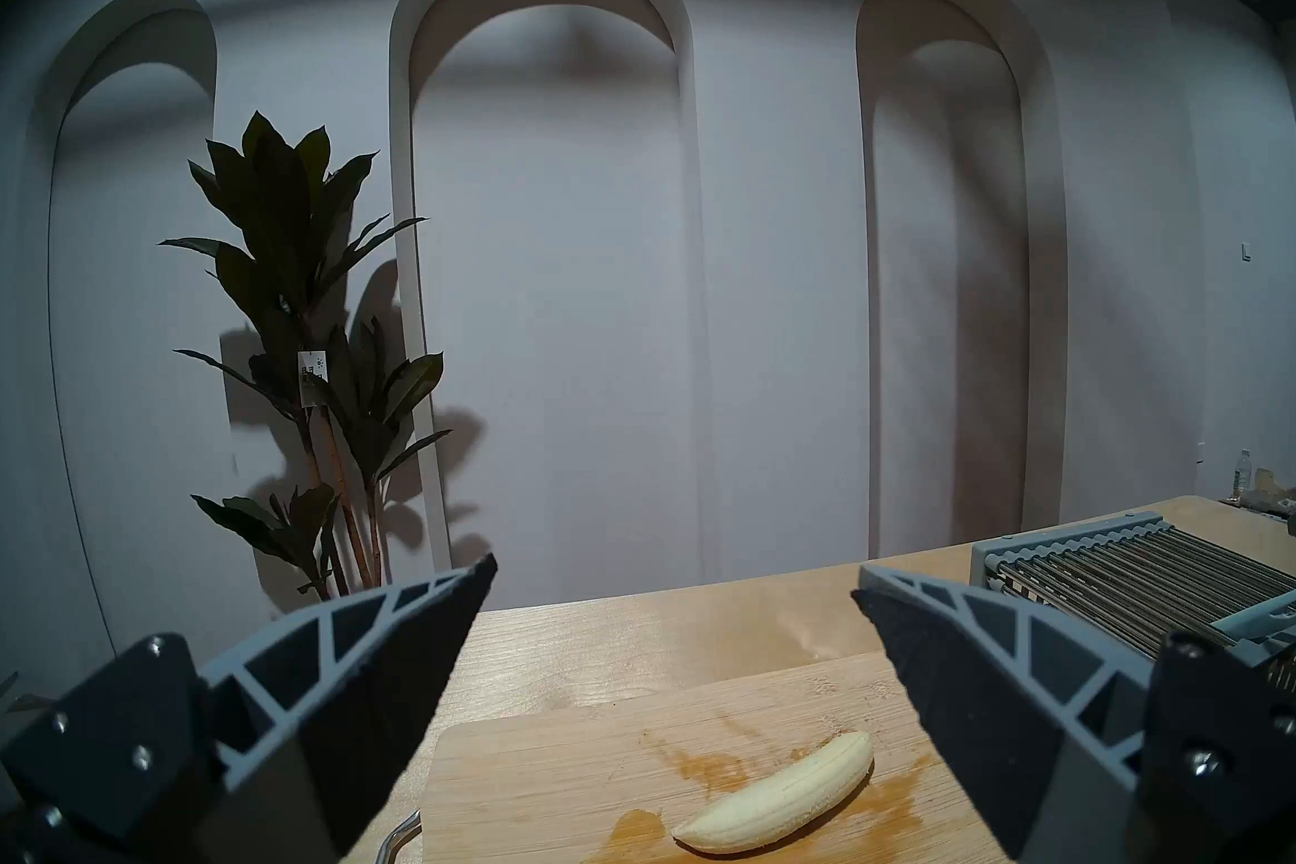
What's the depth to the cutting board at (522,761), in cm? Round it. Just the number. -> 32
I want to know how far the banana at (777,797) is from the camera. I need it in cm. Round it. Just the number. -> 26
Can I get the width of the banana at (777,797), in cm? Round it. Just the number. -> 3
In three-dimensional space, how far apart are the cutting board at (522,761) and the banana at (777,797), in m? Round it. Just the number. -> 0.16
